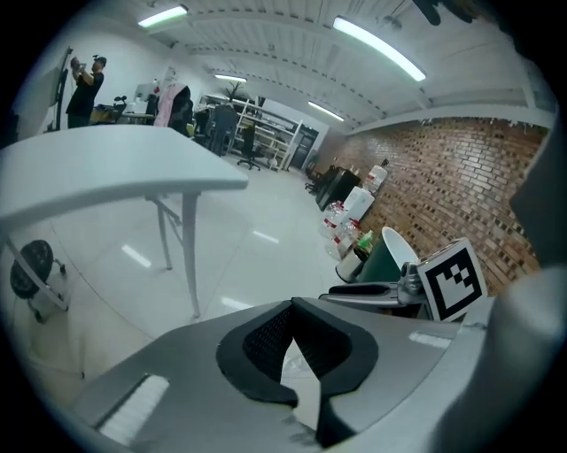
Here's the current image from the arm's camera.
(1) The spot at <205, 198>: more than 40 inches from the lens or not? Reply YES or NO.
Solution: YES
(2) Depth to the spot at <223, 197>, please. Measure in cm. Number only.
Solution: 156.0
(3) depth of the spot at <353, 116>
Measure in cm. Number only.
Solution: 313.1
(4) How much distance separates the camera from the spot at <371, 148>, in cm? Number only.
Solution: 237.2
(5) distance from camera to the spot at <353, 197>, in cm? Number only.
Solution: 194.7
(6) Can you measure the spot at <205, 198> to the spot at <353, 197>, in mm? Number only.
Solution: 2070
